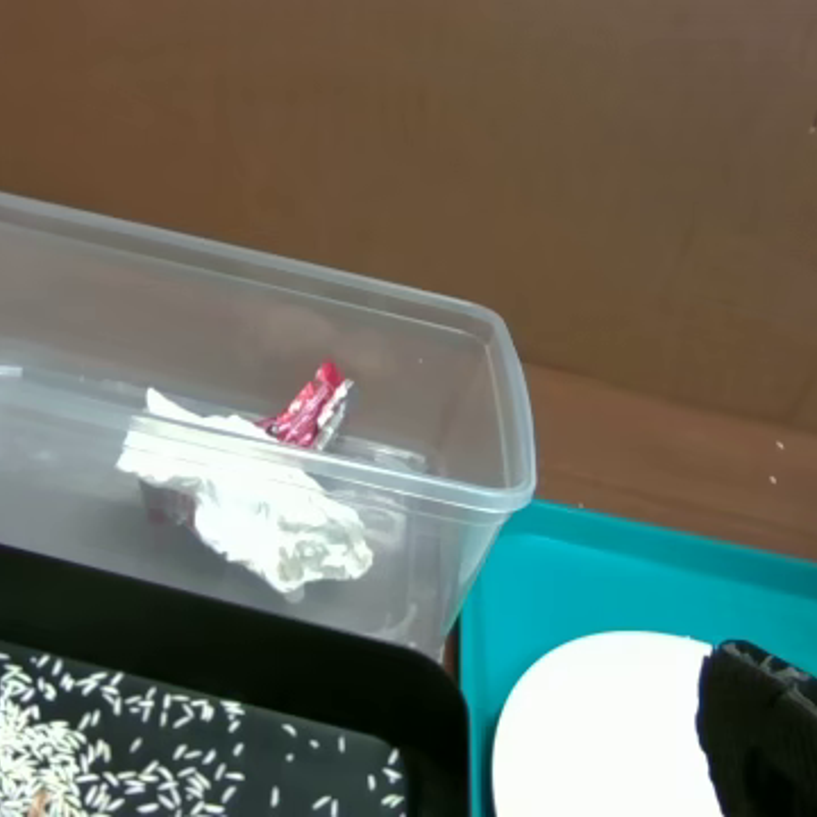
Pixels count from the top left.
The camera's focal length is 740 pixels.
**Question:** Am I to the right of the teal tray at (713, 593), meaning I should slide left?
A) Yes
B) No
**Answer:** B) No

**Question:** how far till the fingertips are even with the teal tray at (713, 593)
A) 0.066 metres
B) 0.245 metres
C) 0.127 metres
D) 0.034 metres
**Answer:** B) 0.245 metres

